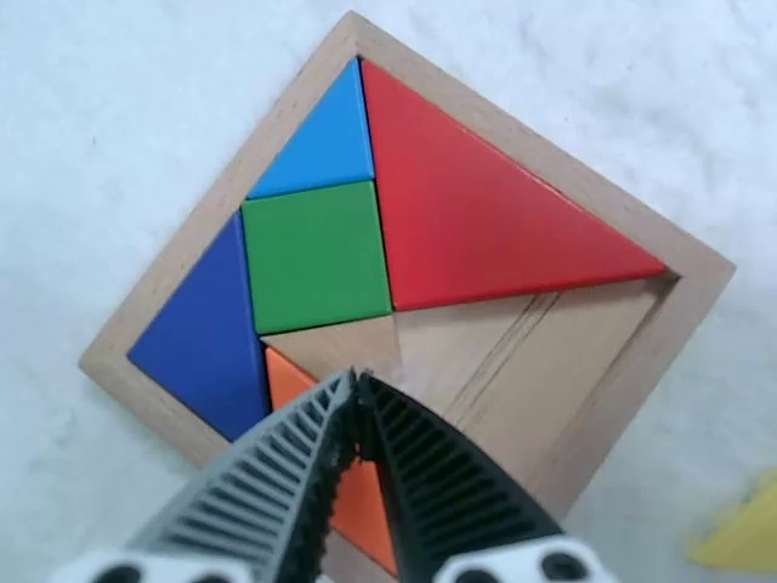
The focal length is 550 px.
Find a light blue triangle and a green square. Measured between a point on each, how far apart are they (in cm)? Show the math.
Light blue triangle: pixel (322, 139), depth ≈ 14.4 cm
Green square: pixel (318, 255), depth ≈ 14.1 cm
Offset in the image plane ≈ 3.1 cm
Depth offset = 14.4 - 14.1 = 0.3 cm
Distance = sqrt(offset in the image plane^2 + depth offset^2) = sqrt(3.1^2 + 0.3^2) = 3.1 cm
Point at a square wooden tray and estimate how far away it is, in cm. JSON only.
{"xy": [692, 286], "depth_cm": 13.7}
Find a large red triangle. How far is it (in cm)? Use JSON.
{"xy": [486, 207], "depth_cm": 14.0}
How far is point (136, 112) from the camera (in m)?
0.160
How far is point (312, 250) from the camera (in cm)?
14.1
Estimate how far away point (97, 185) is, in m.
0.158
